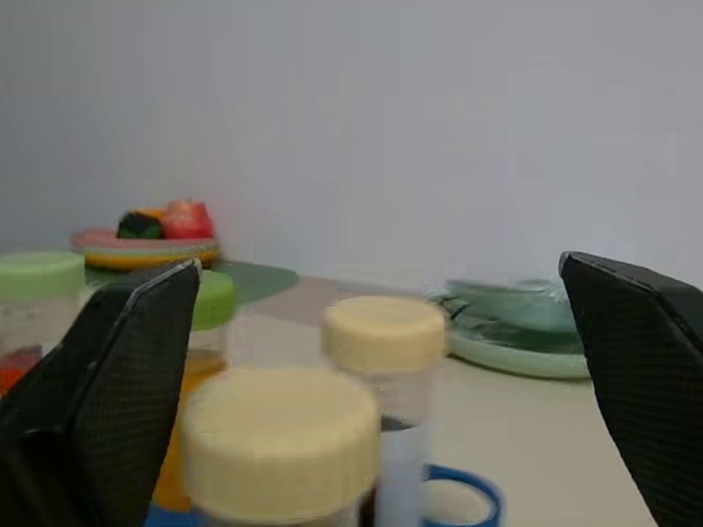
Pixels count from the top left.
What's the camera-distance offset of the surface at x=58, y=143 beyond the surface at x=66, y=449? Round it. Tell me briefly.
I'd say 85cm.

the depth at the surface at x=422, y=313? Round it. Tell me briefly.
Maybe 14cm.

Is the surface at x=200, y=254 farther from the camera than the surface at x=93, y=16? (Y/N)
N.

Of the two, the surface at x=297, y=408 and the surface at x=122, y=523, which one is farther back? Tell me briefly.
The surface at x=297, y=408.

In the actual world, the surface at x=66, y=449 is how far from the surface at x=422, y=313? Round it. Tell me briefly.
I'd say 10cm.

